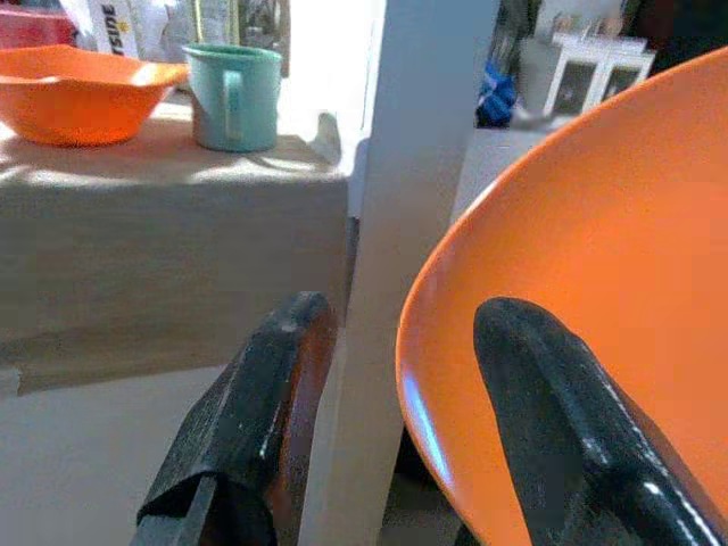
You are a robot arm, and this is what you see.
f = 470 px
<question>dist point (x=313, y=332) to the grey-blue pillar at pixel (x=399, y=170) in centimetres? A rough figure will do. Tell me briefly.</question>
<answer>Approximately 32 centimetres.</answer>
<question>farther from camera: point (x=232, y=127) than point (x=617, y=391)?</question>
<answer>yes</answer>
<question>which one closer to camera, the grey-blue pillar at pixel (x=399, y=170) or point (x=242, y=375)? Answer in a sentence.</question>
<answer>That's point (x=242, y=375).</answer>
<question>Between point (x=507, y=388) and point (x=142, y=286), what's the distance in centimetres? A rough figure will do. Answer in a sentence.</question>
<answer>I'd say 34 centimetres.</answer>
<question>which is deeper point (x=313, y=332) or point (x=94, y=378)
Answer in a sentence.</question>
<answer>Point (x=94, y=378) is the farther one.</answer>
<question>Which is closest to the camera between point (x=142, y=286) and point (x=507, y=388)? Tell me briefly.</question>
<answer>Looks like point (x=507, y=388).</answer>
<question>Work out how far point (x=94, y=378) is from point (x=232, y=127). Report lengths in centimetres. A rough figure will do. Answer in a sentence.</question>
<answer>I get 24 centimetres.</answer>
